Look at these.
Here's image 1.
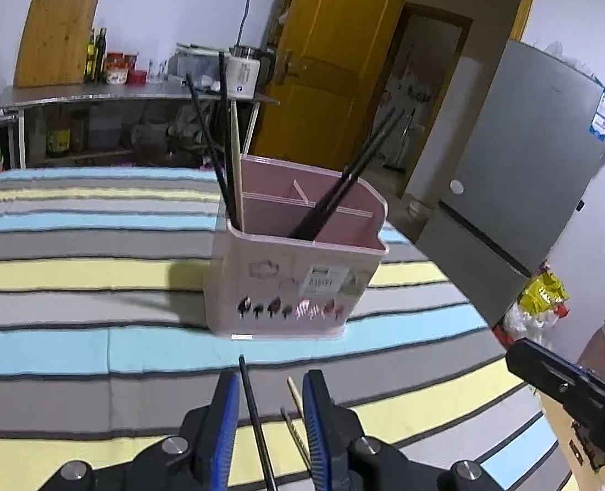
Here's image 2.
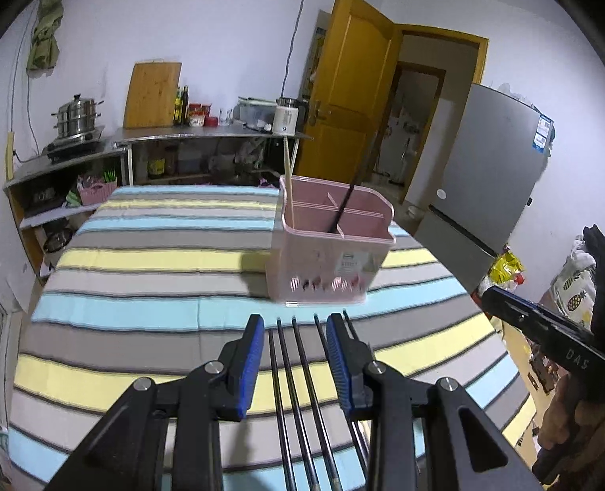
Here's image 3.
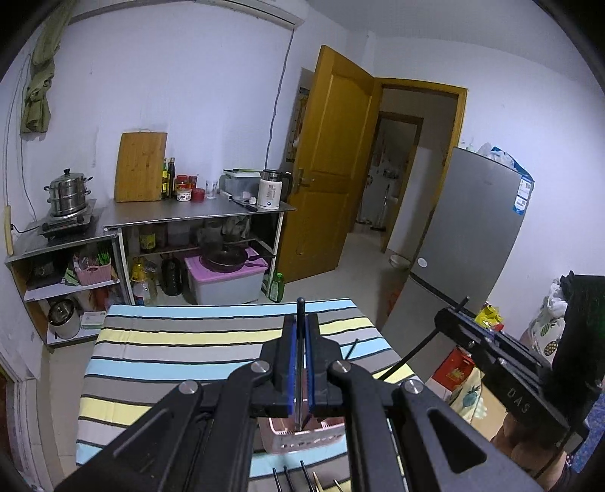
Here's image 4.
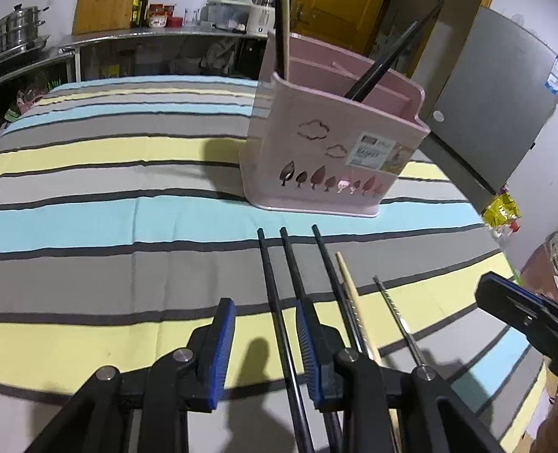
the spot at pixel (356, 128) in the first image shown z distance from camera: 2.15m
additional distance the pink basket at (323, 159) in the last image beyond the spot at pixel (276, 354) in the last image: 0.06m
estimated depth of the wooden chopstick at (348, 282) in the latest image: 0.19m
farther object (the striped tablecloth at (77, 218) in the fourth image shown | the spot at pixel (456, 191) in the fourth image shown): The spot at pixel (456, 191) in the fourth image shown
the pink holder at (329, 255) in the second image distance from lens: 0.28m
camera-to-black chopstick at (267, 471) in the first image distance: 0.20m
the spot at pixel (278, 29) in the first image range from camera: 1.51m
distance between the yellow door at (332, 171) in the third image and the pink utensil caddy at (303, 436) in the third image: 1.78m
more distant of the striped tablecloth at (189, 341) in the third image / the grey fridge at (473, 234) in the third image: The grey fridge
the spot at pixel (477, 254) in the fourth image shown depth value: 0.28m
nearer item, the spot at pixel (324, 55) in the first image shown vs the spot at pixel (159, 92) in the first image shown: The spot at pixel (159, 92) in the first image shown
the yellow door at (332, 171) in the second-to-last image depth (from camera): 1.74m
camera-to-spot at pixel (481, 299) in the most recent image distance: 0.12m
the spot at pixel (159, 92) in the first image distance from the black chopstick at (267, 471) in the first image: 1.34m
